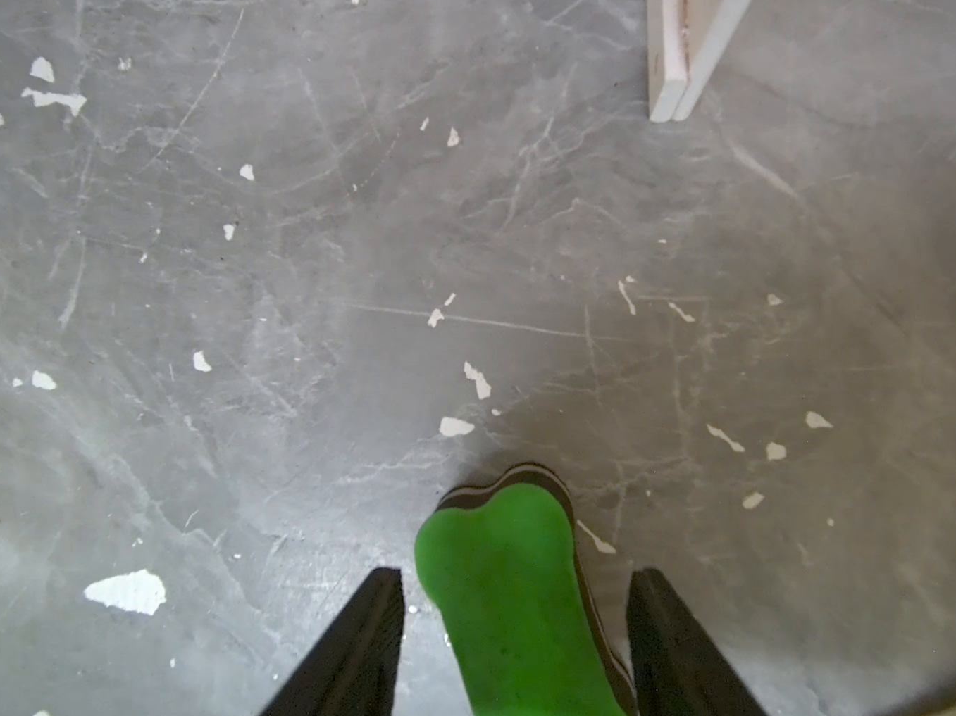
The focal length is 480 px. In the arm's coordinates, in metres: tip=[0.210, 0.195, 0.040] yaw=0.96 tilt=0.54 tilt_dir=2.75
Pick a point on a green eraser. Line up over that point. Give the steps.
Green eraser: pixel (518, 629)
Spot straight below the gripper: (517, 560)
Gap right in the image ≈ 0.000 m
Gap up in the image ≈ -0.014 m
Image right, in the arm's axes = (cos(yaw), sin(yaw)) = (cos(0.96), sin(0.96)) = (0.574, 0.819)
Image up, in the arm's axes = (-sin(yaw), cos(yaw)) = (-0.819, 0.574)
Move = gap right · image right + gap up · image up = 0.000 · (0.574, 0.819) + (-0.014) · (-0.819, 0.574) = (0.011, -0.008) m
Goal = tip + move = (0.210, 0.195) + (0.011, -0.008) = (0.221, 0.187) m
Length of the move = √(0.011² + (-0.008)²) = 0.014 m
Lined up to begin with (within 0.02 m)? 0.014 < 0.02, so yes
